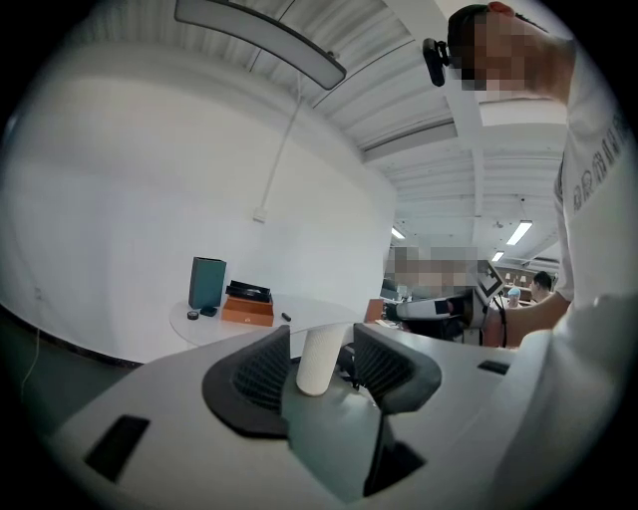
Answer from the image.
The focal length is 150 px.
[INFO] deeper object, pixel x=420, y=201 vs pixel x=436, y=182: pixel x=420, y=201
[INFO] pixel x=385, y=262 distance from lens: 2.11m
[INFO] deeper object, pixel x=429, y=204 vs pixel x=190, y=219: pixel x=429, y=204
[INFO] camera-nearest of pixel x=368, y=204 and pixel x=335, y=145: pixel x=335, y=145
